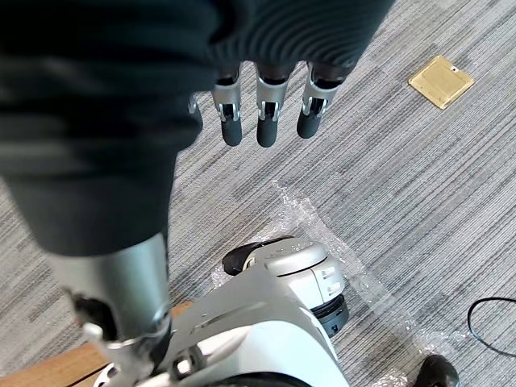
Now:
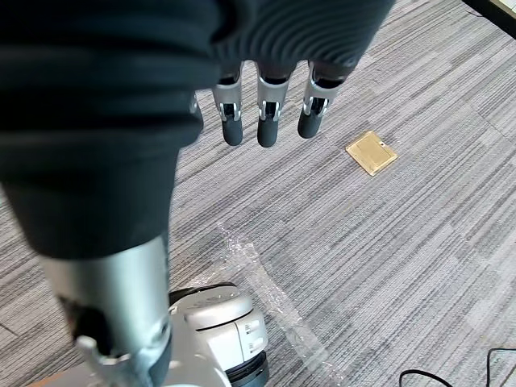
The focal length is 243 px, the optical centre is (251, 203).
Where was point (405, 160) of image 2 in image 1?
[485, 84]
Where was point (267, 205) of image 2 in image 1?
[320, 157]
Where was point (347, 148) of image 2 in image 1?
[411, 81]
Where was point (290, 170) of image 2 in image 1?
[343, 117]
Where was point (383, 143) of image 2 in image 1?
[455, 68]
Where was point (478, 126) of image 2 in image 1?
out of view
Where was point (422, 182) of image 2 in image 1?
[507, 109]
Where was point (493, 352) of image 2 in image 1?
out of view
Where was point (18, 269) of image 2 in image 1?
hidden
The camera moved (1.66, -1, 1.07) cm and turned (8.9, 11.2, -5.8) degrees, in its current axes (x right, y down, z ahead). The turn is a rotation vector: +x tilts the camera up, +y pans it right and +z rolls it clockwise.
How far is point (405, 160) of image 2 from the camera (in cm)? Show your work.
Match in image 1: (485, 84)
Lens distortion: small
Corrected for the turn = (485, 84) rotated by (-8.9, -11.2, 5.8) degrees = (406, 158)
Parallax in y = 158 − 160 = -2 px, too small to triangulate
Depth ≈ 78.1 cm
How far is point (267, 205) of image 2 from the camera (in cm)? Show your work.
Match in image 1: (320, 157)
Lens distortion: small
Corrected for the turn = (320, 157) rotated by (-8.9, -11.2, 5.8) degrees = (272, 201)
Parallax in x = 272 − 267 = 5 px, too small to triangulate
Depth ≈ 70.0 cm
